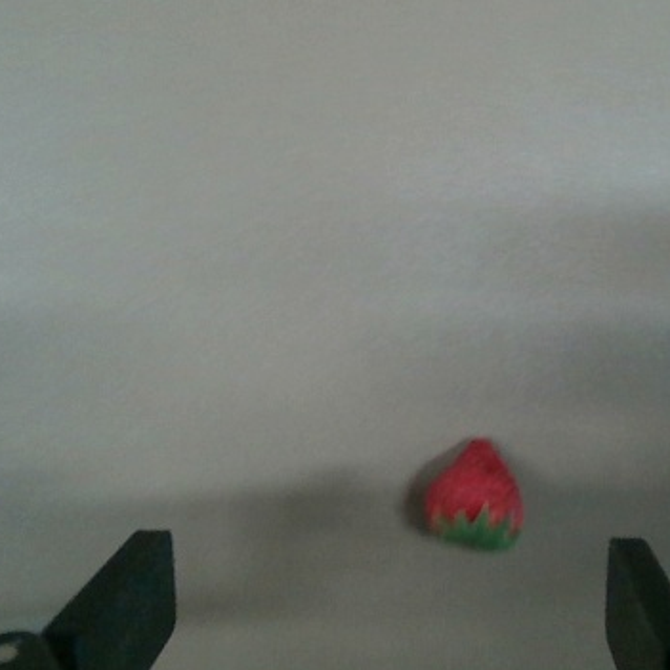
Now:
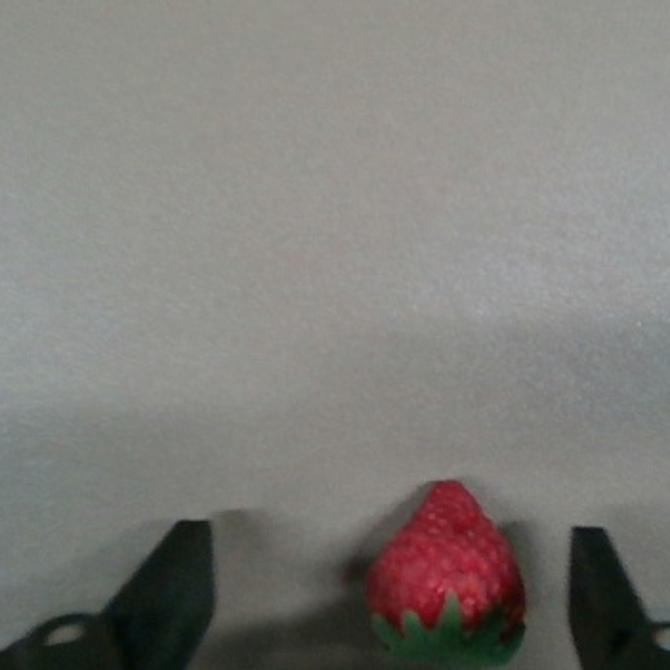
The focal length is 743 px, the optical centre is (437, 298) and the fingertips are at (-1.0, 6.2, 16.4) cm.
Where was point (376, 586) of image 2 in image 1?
[434, 498]
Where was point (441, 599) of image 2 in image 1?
[479, 507]
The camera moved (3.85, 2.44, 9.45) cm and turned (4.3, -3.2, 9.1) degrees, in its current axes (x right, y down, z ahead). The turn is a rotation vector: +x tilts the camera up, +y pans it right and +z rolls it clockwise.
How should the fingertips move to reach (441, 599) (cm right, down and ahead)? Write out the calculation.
In image 1: (479, 507)
Lens distortion: small
With the camera's turn undone = (479, 507) rotated by (-4.3, 3.2, -9.1) degrees = (560, 557)
Shift in x = 560 - 441 = 119 px
Pixels from centre = 560 - 437 = 123 px
Depth = (focal length × move right - pixels from centre × move ahead) / shift = (743 × 3.85 - 123 × 9.45) / 119 = (2860.55 - 1162.35) / 119 = 1698.2 / 119 = 14.3 cm
Right of the camera = (x - centre x) × depth / focal length = (441 - 437) × 14.3 / 743 = 0.1 cm
Down from the camera = (y - centre y) × depth / focal length = (599 - 298) × 14.3 / 743 = 5.8 cm
From the fingertips = (right, down, depth) - fingertips = (0.1, 5.8, 14.3) - (-1.0, 6.2, 16.4) = (1.1, -0.4, -2.1) cm
Would the fingertips close on that exact spot? yes
